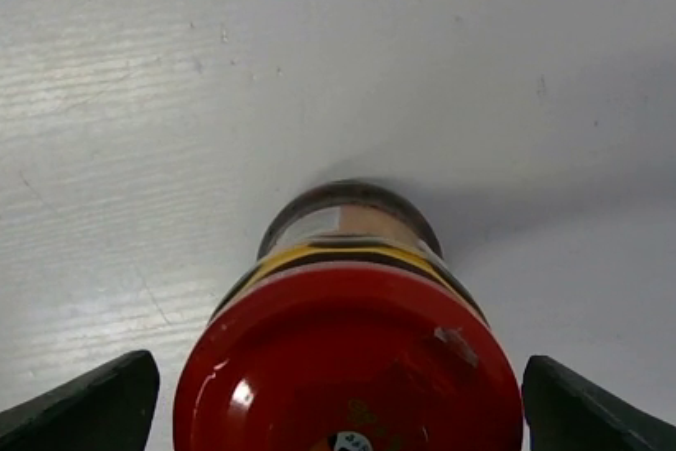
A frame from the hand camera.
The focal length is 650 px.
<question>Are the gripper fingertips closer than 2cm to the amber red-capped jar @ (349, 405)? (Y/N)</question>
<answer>N</answer>
